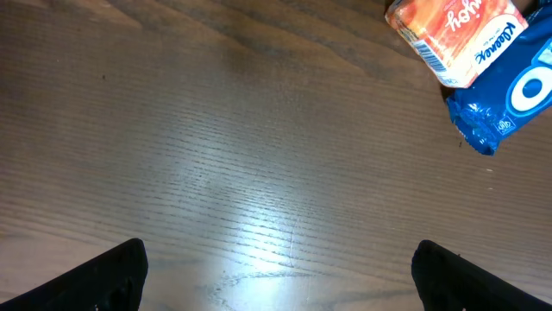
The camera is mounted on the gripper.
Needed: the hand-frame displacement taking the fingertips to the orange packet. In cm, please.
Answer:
right by 11.5 cm, then up by 6.6 cm, then forward by 12.1 cm
